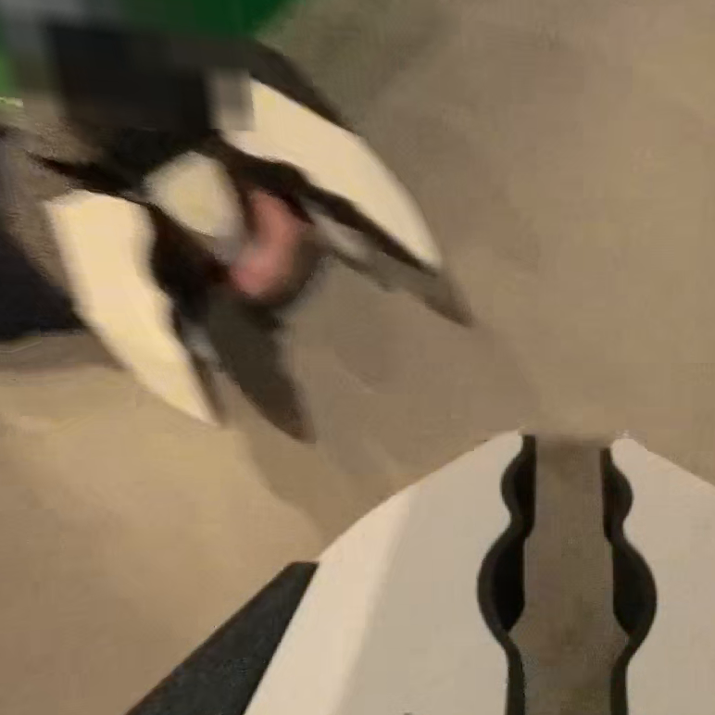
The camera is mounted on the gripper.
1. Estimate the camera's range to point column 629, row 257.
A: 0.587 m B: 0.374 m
B
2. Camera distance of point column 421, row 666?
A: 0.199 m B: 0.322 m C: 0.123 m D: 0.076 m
D
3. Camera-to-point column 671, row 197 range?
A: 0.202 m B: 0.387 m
B
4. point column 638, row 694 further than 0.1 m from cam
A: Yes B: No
B
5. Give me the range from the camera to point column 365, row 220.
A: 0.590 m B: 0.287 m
B
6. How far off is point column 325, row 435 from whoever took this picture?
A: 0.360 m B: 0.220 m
A
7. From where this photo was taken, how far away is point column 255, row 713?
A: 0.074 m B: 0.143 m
A
